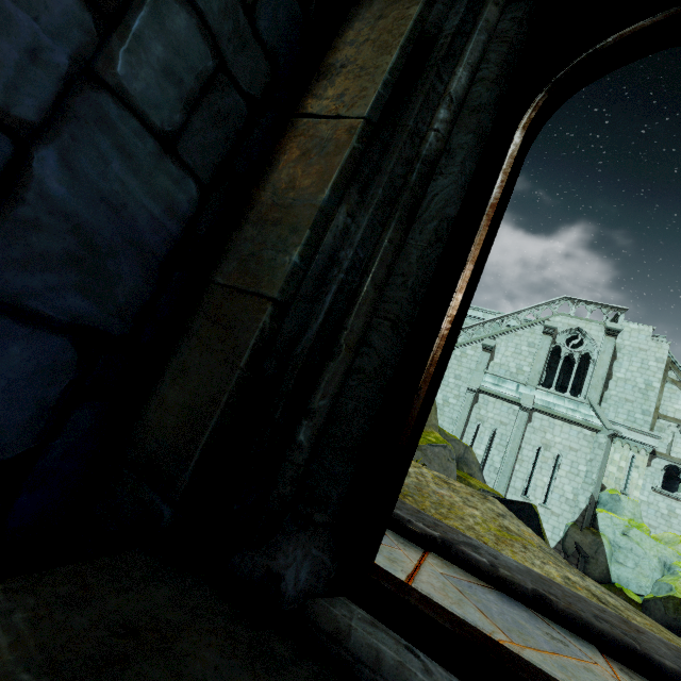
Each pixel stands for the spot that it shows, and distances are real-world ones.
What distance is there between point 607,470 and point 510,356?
869cm

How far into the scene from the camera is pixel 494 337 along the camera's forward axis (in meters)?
23.5

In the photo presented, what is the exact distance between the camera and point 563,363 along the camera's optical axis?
88.5ft

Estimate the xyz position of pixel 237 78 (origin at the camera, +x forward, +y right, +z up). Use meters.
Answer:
(1.13, -0.34, 0.87)

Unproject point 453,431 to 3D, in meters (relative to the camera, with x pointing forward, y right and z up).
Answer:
(21.05, 7.00, -5.62)

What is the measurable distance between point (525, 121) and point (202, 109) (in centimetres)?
121

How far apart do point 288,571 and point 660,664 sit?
103 inches

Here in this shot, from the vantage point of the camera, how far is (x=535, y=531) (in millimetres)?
6914

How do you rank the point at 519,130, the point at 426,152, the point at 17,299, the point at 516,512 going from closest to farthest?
1. the point at 17,299
2. the point at 426,152
3. the point at 519,130
4. the point at 516,512

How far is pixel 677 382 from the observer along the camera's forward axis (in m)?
21.8

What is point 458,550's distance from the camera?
249 centimetres

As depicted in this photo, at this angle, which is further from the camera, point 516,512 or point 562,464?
point 562,464

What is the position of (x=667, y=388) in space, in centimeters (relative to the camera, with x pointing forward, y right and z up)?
(2188, 2102, -311)

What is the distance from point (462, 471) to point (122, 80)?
14262 mm

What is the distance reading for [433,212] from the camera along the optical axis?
3.85 feet

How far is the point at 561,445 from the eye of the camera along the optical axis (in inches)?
762

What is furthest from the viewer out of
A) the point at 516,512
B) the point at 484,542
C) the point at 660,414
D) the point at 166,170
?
the point at 660,414

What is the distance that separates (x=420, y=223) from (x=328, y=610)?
3.83 feet

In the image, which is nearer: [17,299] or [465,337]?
[17,299]

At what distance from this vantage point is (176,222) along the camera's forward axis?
3.58 feet

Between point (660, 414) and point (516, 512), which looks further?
point (660, 414)

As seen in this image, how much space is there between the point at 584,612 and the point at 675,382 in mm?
27895

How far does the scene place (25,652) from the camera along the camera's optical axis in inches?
20.4
